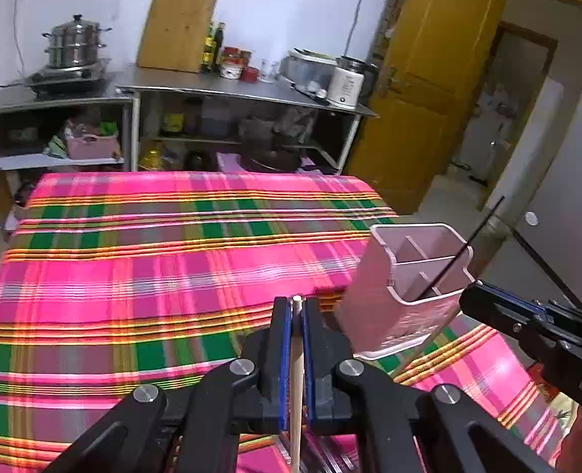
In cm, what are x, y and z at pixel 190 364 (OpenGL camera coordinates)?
(-10.9, -13.9, -30.5)

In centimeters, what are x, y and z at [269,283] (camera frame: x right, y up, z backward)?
(-3.0, -6.5, -42.7)

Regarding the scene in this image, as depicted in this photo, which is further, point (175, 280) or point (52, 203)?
point (52, 203)

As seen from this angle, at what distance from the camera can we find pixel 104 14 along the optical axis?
99.7cm

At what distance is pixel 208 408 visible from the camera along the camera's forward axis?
0.065m

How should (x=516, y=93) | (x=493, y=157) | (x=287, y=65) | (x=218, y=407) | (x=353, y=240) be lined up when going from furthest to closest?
(x=493, y=157), (x=516, y=93), (x=287, y=65), (x=353, y=240), (x=218, y=407)

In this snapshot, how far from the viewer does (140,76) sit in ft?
3.549

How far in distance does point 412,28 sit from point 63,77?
1.616 meters

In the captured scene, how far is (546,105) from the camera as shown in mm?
1947

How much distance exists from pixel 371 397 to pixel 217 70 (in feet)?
5.310

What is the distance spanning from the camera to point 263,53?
1447 millimetres

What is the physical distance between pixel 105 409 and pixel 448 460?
0.311 meters

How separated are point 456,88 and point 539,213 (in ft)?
3.572

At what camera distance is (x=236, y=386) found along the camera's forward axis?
0.246ft

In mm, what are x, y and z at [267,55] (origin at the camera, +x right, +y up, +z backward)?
(-132, 971, -1464)

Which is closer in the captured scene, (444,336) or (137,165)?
(444,336)

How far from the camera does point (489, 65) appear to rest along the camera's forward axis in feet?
8.644

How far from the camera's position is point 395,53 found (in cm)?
131.6

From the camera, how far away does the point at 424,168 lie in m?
1.991

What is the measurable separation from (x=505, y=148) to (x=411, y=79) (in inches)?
106.14

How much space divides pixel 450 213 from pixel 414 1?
1.893 metres

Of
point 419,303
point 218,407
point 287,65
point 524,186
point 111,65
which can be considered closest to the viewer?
point 218,407

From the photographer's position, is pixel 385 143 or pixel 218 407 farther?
pixel 385 143
